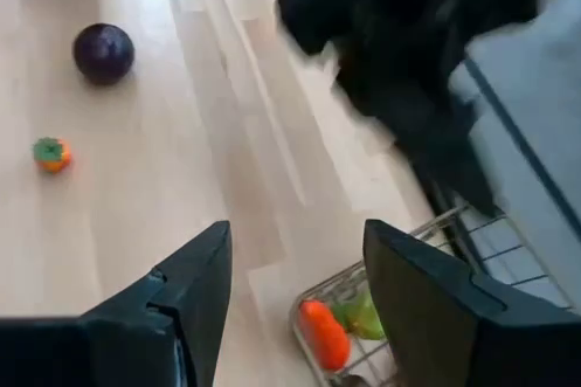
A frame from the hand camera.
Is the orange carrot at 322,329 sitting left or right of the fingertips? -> right
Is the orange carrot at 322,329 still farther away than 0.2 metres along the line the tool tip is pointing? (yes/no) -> no
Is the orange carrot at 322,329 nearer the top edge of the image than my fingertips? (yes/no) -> no
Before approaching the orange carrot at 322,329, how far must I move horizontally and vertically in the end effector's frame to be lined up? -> 0.037 metres right, then 0.144 metres down
